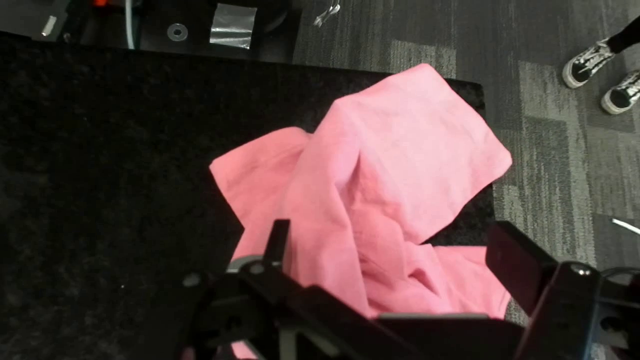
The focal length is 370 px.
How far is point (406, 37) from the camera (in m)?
1.343
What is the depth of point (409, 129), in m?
0.249
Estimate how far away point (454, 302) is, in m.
0.223
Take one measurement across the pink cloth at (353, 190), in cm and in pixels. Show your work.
Real size ~ 18.0 cm
Edges: (220, 190), (480, 191)
Size in pixels = sqrt((480 - 220)**2 + (191 - 190)**2) = 260 px
